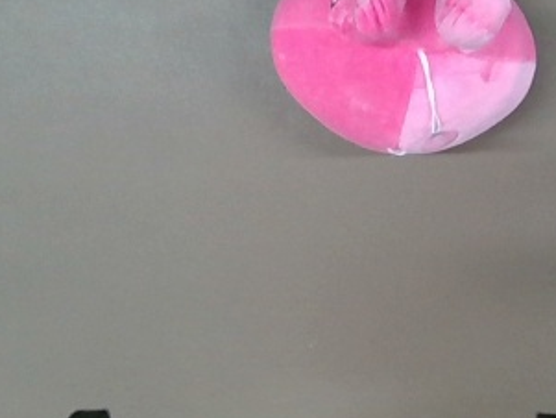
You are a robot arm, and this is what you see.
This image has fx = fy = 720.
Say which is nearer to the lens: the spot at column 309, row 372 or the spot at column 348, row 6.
the spot at column 348, row 6

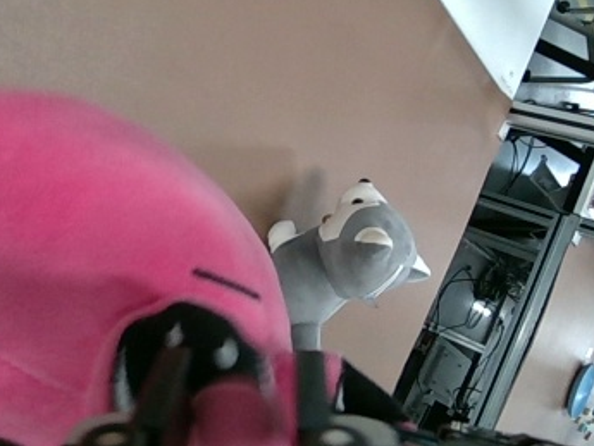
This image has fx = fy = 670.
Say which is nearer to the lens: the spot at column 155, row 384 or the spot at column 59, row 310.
the spot at column 155, row 384

